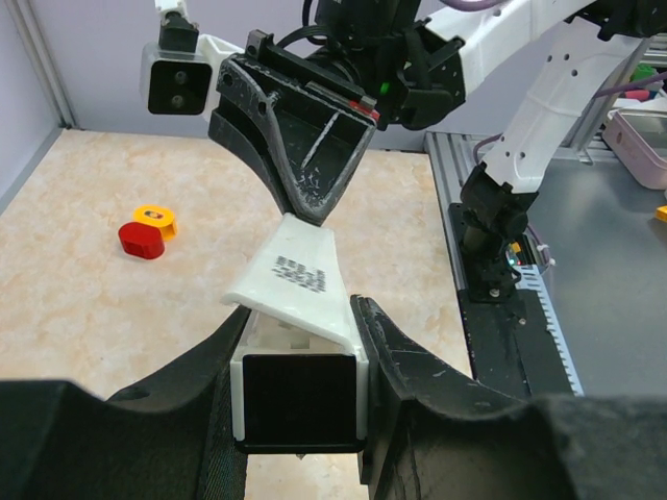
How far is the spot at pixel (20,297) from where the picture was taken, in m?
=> 0.583
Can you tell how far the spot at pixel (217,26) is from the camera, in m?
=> 0.759
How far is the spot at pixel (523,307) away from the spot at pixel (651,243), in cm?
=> 28.9
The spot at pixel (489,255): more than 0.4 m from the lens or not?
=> yep
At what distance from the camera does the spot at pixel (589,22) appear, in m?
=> 0.457
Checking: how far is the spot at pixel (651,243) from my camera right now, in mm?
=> 751
